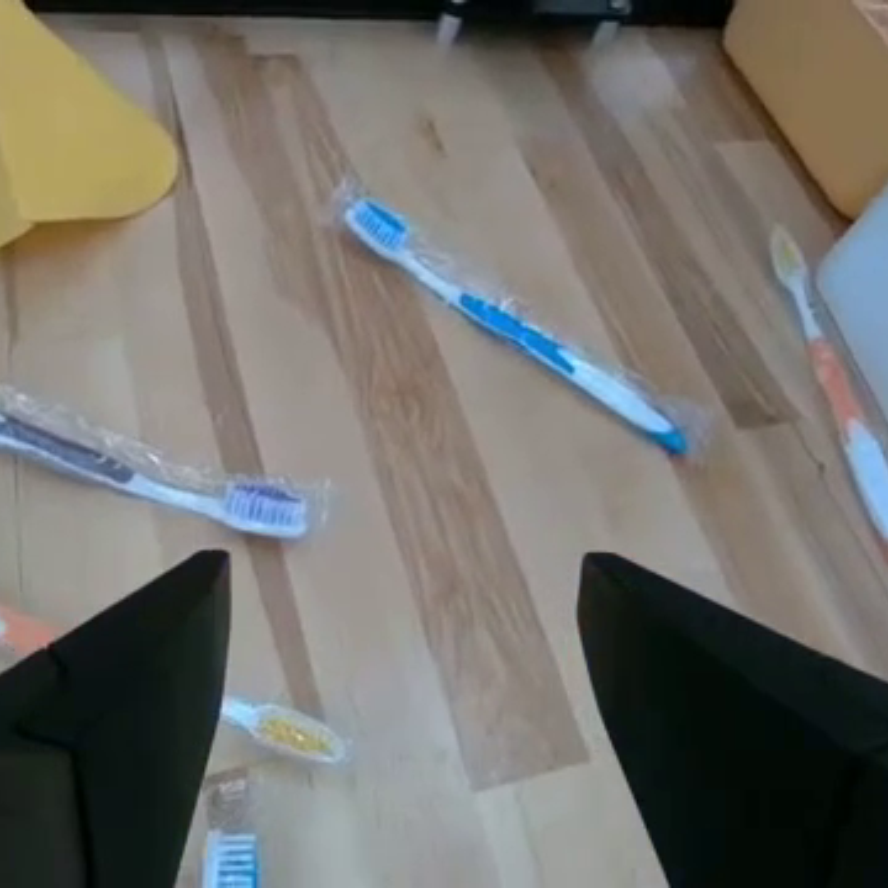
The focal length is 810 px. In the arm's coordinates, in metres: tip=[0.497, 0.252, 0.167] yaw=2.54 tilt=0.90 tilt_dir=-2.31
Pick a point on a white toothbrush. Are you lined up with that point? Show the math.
White toothbrush: at (262, 509)
Spot straight below the gripper: (270, 774)
Gap right in the image ≈ -0.008 m
Gap up in the image ≈ 0.087 m
Image right, in the arm's axes = (cos(yaw), sin(yaw)) = (cos(2.54), sin(2.54)) = (-0.824, 0.566)
Image up, in the arm's axes = (-sin(yaw), cos(yaw)) = (-0.566, -0.824)
Move = gap right × image right + gap up × image up = -0.008 × (-0.824, 0.566) + 0.087 × (-0.566, -0.824) = (-0.043, -0.076) m
New position = tip + move = (0.497, 0.252) + (-0.043, -0.076) = (0.454, 0.176) m
Length of the move = √((-0.043)² + (-0.076)²) = 0.087 m
Lined up (within 0.02 m)? 0.087 ≥ 0.02, so no
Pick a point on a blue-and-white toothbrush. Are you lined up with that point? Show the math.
Blue-and-white toothbrush: at (383, 230)
Spot straight below the gripper: (270, 774)
Gap right in the image ≈ 0.040 m
Gap up in the image ≈ 0.228 m
Image right, in the arm's axes = (cos(yaw), sin(yaw)) = (cos(2.54), sin(2.54)) = (-0.824, 0.566)
Image up, in the arm's axes = (-sin(yaw), cos(yaw)) = (-0.566, -0.824)
Move = gap right × image right + gap up × image up = 0.040 × (-0.824, 0.566) + 0.228 × (-0.566, -0.824) = (-0.162, -0.165) m
New position = tip + move = (0.497, 0.252) + (-0.162, -0.165) = (0.335, 0.087) m
Length of the move = √((-0.162)² + (-0.165)²) = 0.231 m
Lined up (within 0.02 m)? 0.231 ≥ 0.02, so no
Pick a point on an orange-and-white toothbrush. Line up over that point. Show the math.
Orange-and-white toothbrush: at (864, 455)
Spot straight below the gripper: (270, 774)
Gap right in the image ≈ 0.268 m
Gap up in the image ≈ 0.143 m
Image right, in the arm's axes = (cos(yaw), sin(yaw)) = (cos(2.54), sin(2.54)) = (-0.824, 0.566)
Image up, in the arm's axes = (-sin(yaw), cos(yaw)) = (-0.566, -0.824)
Move = gap right × image right + gap up × image up = 0.268 × (-0.824, 0.566) + 0.143 × (-0.566, -0.824) = (-0.302, 0.034) m
New position = tip + move = (0.497, 0.252) + (-0.302, 0.034) = (0.195, 0.286) m
Length of the move = √((-0.302)² + 0.034²) = 0.304 m
Lined up before moving (within 0.02 m)? 0.304 ≥ 0.02, so no
